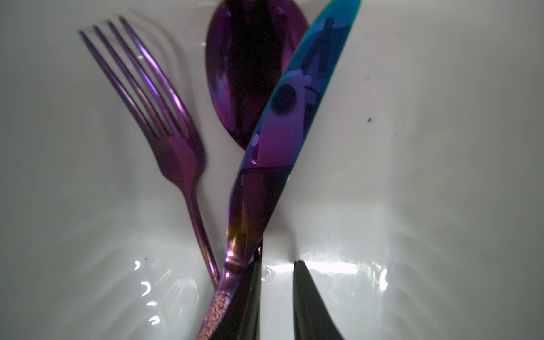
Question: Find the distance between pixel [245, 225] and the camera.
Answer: 8.0 centimetres.

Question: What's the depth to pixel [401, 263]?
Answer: 10.4 centimetres.

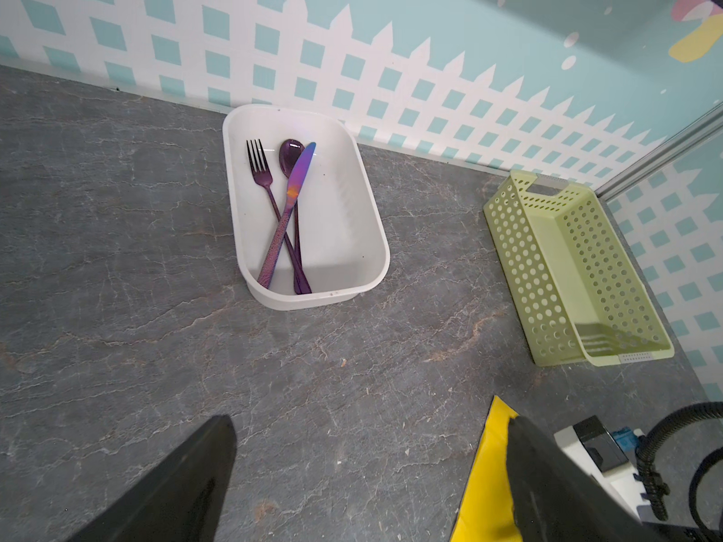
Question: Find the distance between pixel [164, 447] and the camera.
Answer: 26.8 centimetres.

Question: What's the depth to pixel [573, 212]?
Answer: 58.2 centimetres.

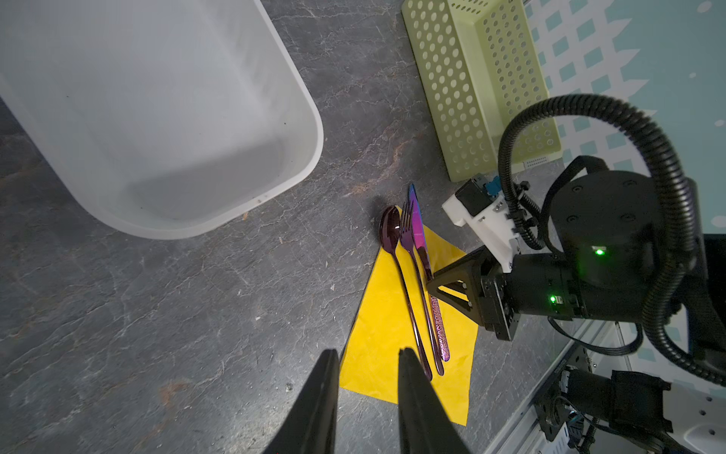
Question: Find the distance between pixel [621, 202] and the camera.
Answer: 16.6 centimetres.

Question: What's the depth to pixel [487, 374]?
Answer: 37.4 centimetres.

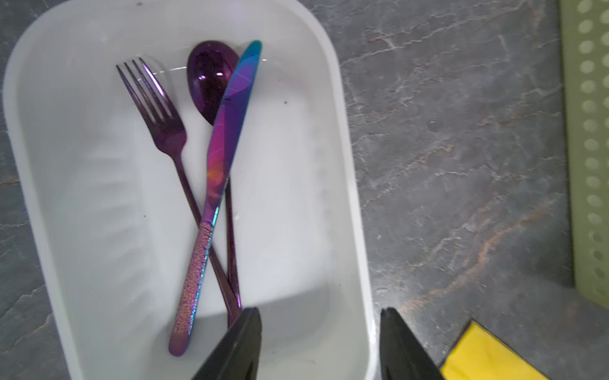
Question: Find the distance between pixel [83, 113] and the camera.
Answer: 18.6 centimetres.

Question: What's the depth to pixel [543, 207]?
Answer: 22.9 centimetres.

